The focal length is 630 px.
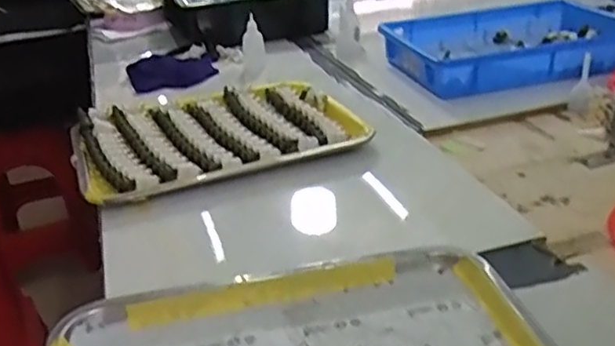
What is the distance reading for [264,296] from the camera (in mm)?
515

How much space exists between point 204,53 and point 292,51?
16.9 centimetres

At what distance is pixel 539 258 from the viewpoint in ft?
1.851

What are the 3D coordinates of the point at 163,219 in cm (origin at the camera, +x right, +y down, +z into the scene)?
(-16.1, 5.2, 69.8)

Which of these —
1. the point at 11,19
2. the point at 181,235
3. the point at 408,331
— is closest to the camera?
the point at 408,331

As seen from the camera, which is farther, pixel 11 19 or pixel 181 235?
pixel 11 19

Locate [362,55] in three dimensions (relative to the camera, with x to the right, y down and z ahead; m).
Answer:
(0.101, -0.216, 1.153)

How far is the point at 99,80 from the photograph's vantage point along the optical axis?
1118 millimetres

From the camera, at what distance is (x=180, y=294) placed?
0.510m

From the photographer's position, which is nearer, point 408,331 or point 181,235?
point 408,331

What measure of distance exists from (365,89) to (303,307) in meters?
0.543

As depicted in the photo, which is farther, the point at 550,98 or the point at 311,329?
the point at 550,98

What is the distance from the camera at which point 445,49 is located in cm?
110.3

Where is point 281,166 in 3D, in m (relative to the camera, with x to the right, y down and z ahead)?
(-0.031, -0.007, 0.730)

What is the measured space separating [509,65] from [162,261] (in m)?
0.565

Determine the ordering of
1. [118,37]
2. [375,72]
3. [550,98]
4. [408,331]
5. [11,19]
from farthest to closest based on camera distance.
[11,19]
[118,37]
[375,72]
[550,98]
[408,331]

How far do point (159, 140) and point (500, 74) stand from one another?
0.499m

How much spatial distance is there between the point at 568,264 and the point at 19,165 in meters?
1.791

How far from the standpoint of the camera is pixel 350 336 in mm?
481

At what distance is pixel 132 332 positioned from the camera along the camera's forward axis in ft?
1.613

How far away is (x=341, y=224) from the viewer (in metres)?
1.789

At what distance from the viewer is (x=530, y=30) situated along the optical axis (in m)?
1.143

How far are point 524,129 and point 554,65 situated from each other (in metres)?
0.165
